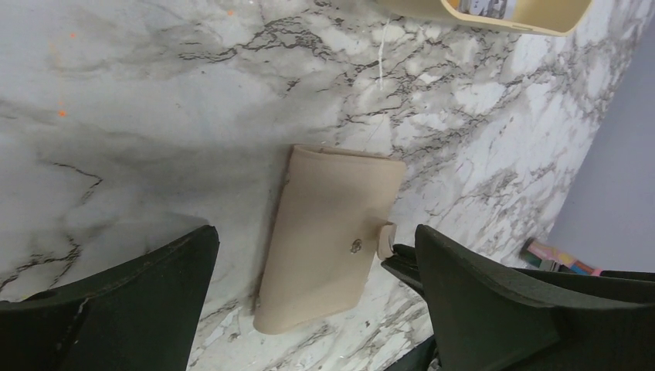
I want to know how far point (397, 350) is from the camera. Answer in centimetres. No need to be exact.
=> 36 cm from the camera.
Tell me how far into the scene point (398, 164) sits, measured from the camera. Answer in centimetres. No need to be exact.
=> It's 19 cm away.
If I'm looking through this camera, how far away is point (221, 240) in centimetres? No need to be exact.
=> I'd say 16 cm.
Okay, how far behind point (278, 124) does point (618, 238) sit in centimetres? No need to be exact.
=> 43 cm, approximately.
